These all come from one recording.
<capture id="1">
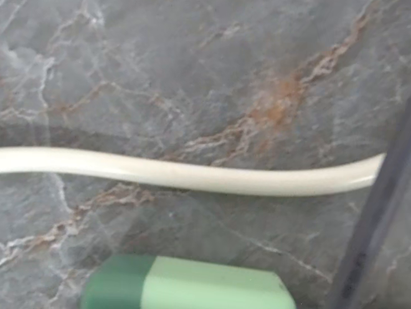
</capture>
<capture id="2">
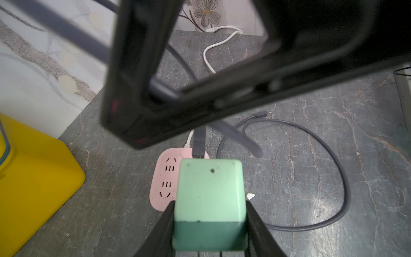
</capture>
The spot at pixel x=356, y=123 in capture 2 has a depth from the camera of 27.0 centimetres.
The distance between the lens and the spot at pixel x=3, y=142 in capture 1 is 10.0 centimetres.
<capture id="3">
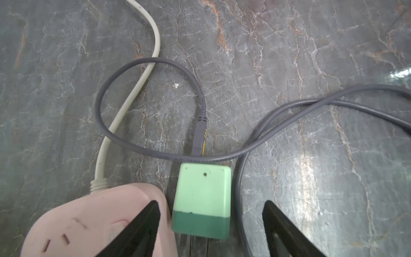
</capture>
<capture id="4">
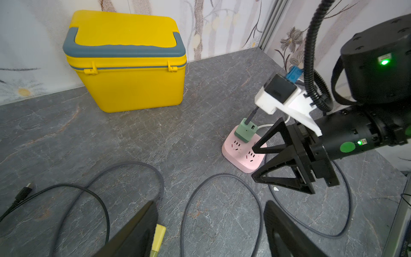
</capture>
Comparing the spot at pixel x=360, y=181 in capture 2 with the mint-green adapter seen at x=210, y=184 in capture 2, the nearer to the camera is the mint-green adapter seen at x=210, y=184 in capture 2.
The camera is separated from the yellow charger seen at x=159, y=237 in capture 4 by 23.3 centimetres.
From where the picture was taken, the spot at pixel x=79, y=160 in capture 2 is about 31.8 centimetres away.
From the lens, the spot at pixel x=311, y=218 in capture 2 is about 21.2 centimetres away.
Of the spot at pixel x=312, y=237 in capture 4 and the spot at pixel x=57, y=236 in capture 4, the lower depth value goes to the spot at pixel x=57, y=236 in capture 4.
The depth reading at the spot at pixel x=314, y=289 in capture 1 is 9.6 centimetres.
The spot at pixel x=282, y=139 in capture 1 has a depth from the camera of 9.8 centimetres.
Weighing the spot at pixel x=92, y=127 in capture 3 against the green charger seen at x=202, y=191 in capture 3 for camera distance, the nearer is the green charger seen at x=202, y=191 in capture 3.
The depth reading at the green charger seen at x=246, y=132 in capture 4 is 33.4 centimetres.
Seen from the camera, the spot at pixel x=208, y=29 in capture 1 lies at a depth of 10.0 centimetres.
